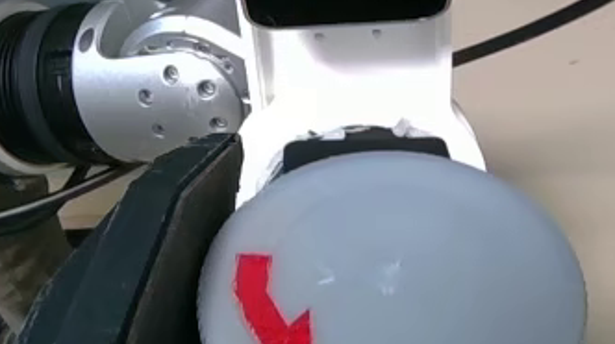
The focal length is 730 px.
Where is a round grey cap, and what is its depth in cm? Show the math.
Position in the image: (391, 293)
Endpoints: (200, 328), (584, 295)
Size in the image = √((584 - 200)² + (328 - 295)²) = 385 px
Physical size ≈ 5.2 cm
Depth = focal length · physical size / size in the image = 730 · 5.2 / 385 = 9.9 cm
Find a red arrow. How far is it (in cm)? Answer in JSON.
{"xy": [284, 341], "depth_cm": 9.3}
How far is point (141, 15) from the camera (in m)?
0.255
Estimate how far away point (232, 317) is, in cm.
9.6
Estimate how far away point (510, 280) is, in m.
0.101
